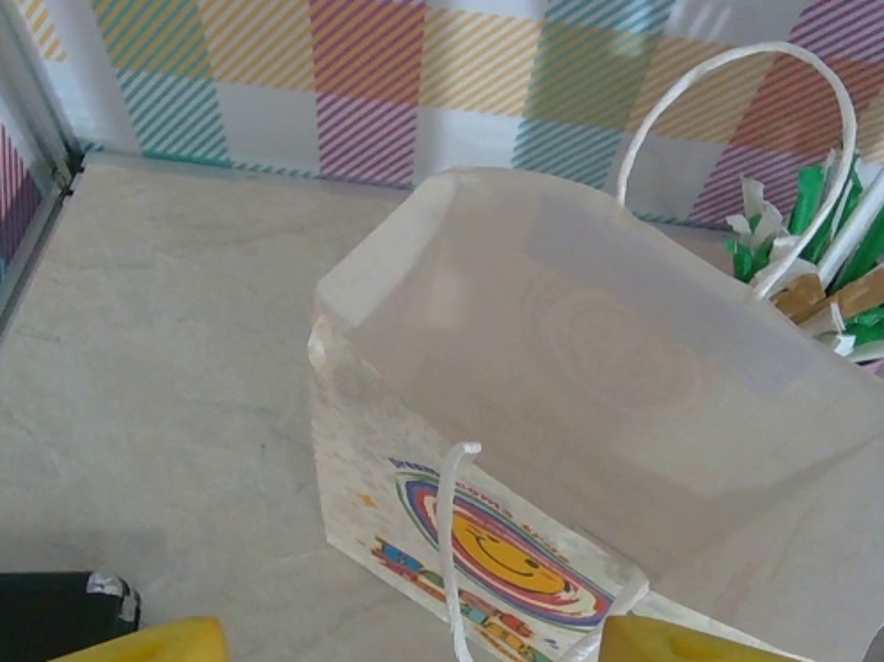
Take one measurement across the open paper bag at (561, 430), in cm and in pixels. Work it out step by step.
True span ≈ 22.2 cm
Endpoints: (329, 275), (871, 637)
Span in pixels = √((871 - 329)² + (637 - 275)²) = 652 px
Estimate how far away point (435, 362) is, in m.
0.44
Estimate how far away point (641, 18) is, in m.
0.50
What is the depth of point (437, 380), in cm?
45.8
